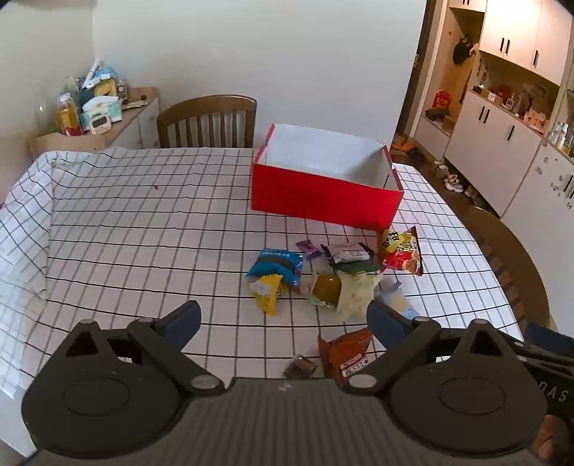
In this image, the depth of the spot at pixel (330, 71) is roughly forty-three inches.
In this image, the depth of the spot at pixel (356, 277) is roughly fifteen inches.
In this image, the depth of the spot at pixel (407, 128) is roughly one hundred twelve inches.
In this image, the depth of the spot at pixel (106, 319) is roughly thirteen inches.
